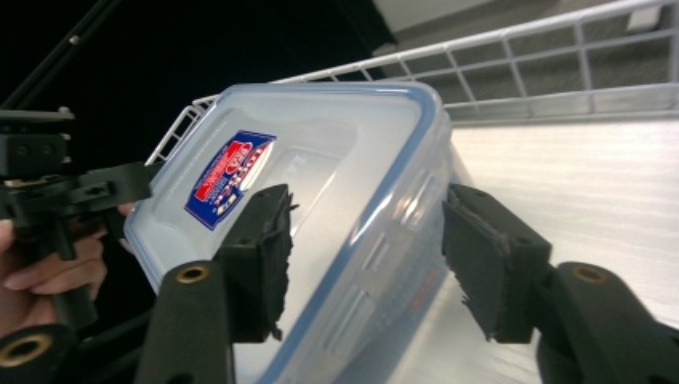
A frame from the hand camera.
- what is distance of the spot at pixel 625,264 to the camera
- ~27.3 centimetres
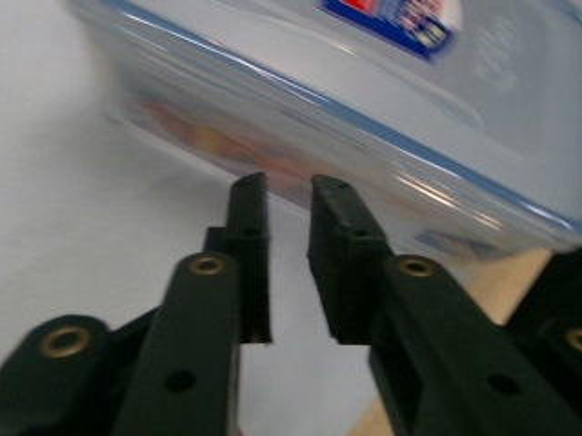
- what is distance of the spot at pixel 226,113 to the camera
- ~13.6 centimetres
